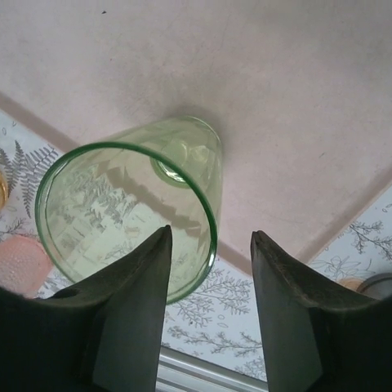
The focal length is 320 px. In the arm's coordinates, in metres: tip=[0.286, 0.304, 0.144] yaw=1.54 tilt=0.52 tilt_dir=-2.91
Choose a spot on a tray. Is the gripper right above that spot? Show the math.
Tray: pixel (319, 98)
Going straight down, the gripper lands at: (236, 162)
Error right in the image ≈ 0.061 m
Error up in the image ≈ 0.053 m
Image right, in the arm's axes = (cos(yaw), sin(yaw)) = (cos(1.54), sin(1.54)) = (0.031, 1.000)
Image up, in the arm's axes = (-sin(yaw), cos(yaw)) = (-1.000, 0.031)
Move = error right * image right + error up * image up = 0.061 * (0.031, 1.000) + 0.053 * (-1.000, 0.031) = (-0.051, 0.063) m
Target = tip + move = (0.286, 0.304) + (-0.051, 0.063) = (0.235, 0.367) m
Distance to move = sqrt((-0.051)^2 + 0.063^2) = 0.081 m
Lined up (within 0.02 m)? 0.081 >= 0.02, so no
